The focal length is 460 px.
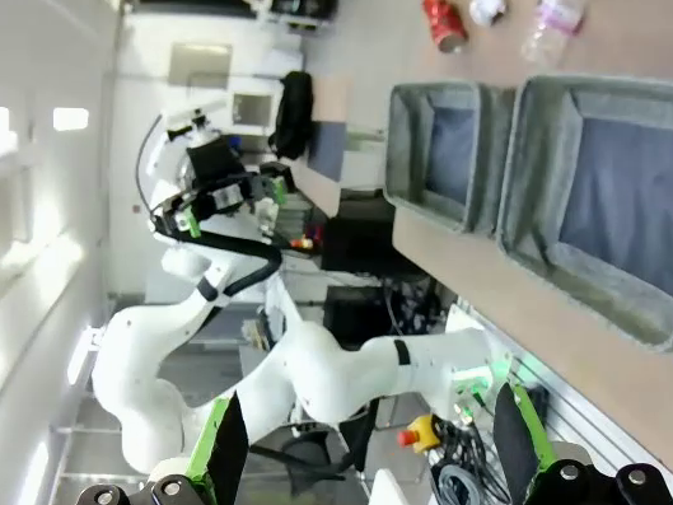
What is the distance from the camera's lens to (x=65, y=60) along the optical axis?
3392mm

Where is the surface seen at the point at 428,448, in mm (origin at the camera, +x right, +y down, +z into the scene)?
(217, 459, 1023)

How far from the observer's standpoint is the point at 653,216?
1.294 feet

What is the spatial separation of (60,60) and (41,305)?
2.06 m

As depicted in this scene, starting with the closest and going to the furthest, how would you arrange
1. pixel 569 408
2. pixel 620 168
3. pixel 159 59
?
pixel 620 168
pixel 569 408
pixel 159 59

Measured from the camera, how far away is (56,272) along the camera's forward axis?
3.46 meters

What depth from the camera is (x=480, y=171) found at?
0.61m

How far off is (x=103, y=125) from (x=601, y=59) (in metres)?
5.59

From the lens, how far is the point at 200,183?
1.714 feet

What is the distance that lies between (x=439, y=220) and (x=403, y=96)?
0.26 meters

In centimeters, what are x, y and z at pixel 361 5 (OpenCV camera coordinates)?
(22.9, -219.9, 377.5)

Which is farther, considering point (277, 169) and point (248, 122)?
point (248, 122)

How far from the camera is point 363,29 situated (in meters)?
3.76

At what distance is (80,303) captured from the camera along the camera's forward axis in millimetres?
4215

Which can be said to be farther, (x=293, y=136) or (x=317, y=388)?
(x=293, y=136)

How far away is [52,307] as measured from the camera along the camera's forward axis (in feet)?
11.02

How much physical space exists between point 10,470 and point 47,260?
169.7 centimetres

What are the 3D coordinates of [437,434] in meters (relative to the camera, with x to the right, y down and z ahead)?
(0.237, 0.424, 1.025)

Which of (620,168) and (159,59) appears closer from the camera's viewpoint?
(620,168)

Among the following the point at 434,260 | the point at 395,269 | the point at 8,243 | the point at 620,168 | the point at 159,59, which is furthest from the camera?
the point at 159,59

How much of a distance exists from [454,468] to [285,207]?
1.59m

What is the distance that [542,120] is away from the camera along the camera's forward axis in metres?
0.51

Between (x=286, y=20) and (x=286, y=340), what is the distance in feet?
15.58
